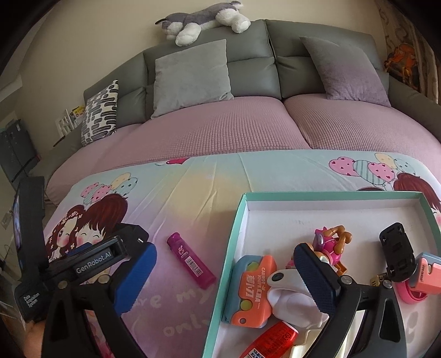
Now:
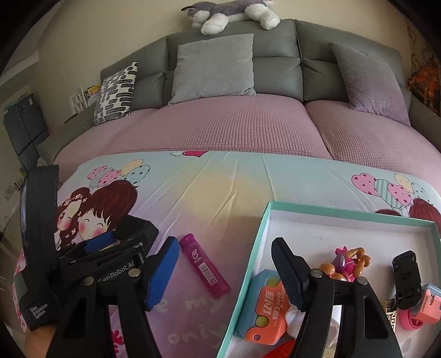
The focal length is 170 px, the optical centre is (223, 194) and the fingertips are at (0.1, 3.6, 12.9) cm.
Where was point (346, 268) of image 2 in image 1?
[326, 246]
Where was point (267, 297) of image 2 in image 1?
[248, 281]
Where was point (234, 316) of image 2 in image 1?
[217, 302]
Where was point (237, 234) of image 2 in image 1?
[218, 228]
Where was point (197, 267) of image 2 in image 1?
[184, 261]
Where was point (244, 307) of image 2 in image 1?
[229, 293]
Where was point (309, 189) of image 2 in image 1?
[286, 178]
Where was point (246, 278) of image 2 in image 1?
[226, 266]
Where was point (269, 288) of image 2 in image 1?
[250, 272]
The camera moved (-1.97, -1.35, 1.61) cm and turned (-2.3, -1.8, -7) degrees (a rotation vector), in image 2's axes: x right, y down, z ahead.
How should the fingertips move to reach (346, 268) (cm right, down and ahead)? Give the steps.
Match in image 1: (326, 246)
Lens distortion: too large to triangulate
Estimated depth: about 11.3 cm
Right of the camera: about 11.2 cm
Down from the camera: about 6.7 cm
Offset = (right, down, depth) - fingertips = (11.2, 6.7, 11.3) - (0.1, 3.6, 12.9) = (11.1, 3.1, -1.6) cm
Between the fingers? no
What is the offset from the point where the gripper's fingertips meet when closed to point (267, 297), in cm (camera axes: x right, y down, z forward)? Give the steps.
Match in image 1: (248, 281)
Lens distortion: too large to triangulate
Estimated depth: about 12.0 cm
Right of the camera: about 3.7 cm
Down from the camera: about 8.6 cm
Offset = (right, down, depth) - fingertips = (3.7, 8.6, 12.0) - (0.1, 3.6, 12.9) = (3.6, 5.0, -0.9) cm
Between the fingers? no
